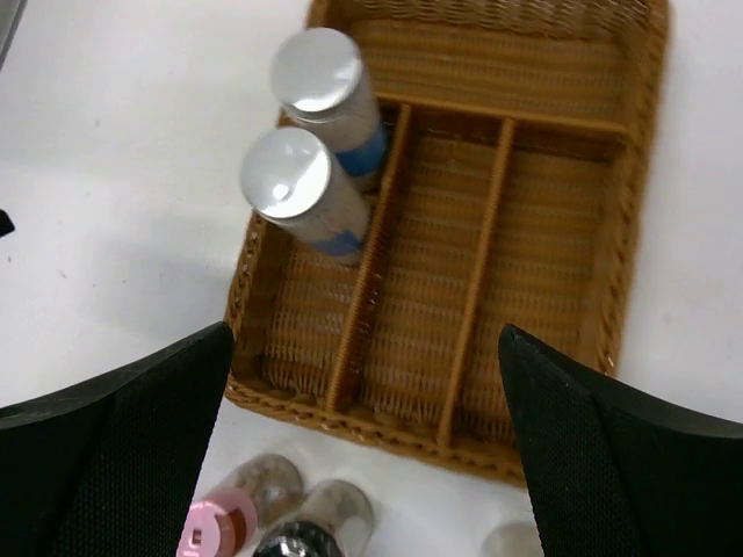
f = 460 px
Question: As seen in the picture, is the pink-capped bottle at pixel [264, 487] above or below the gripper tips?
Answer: In the picture, the pink-capped bottle at pixel [264, 487] is below the gripper tips.

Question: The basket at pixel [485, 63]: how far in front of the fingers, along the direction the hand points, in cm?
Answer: I'd say 33.4 cm.

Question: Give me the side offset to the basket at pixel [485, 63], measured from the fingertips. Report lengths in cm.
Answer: For the basket at pixel [485, 63]: 9.9 cm to the right.

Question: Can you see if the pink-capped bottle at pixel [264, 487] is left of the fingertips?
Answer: yep

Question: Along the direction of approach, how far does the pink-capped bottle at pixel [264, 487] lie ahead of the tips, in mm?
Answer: Roughly 22 mm.

